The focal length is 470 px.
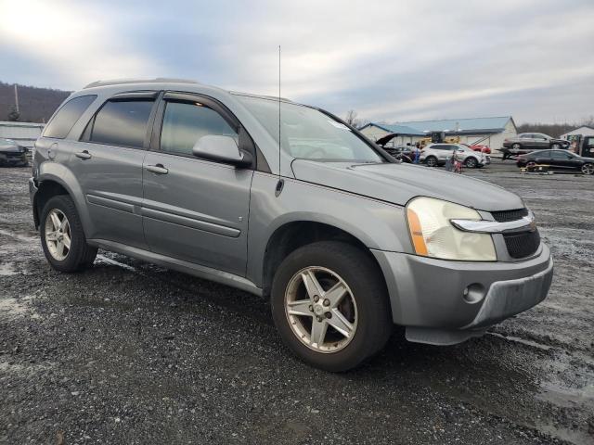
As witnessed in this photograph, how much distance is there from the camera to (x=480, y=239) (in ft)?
8.42

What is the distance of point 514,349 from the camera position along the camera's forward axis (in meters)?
3.32

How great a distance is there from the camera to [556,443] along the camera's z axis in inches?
88.7

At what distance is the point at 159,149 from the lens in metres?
3.74

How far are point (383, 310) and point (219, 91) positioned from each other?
2.05 metres

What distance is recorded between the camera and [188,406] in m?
2.46

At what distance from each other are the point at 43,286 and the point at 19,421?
2.32 meters

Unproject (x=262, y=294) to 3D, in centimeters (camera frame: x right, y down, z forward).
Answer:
(-24, 49, 321)

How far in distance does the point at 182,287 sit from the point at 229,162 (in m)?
1.71

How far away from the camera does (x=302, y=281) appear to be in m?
2.97

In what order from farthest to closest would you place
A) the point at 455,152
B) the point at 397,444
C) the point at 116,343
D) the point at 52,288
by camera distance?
the point at 455,152 > the point at 52,288 > the point at 116,343 > the point at 397,444

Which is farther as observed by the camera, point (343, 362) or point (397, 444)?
point (343, 362)

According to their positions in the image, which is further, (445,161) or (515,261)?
(445,161)

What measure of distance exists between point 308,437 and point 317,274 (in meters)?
0.97

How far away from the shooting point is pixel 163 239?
3.65 meters

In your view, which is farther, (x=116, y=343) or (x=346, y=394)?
(x=116, y=343)

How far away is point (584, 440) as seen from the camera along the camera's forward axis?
7.48 ft

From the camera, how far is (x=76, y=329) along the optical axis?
338cm

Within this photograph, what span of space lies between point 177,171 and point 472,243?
2143 mm

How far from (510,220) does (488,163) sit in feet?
111

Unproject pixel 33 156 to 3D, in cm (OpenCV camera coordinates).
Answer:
(-274, -69, 489)

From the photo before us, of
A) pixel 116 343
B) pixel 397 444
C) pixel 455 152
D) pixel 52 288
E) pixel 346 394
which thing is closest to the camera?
pixel 397 444

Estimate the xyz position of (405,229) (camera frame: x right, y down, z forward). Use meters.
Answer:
(0.59, 0.04, 2.56)
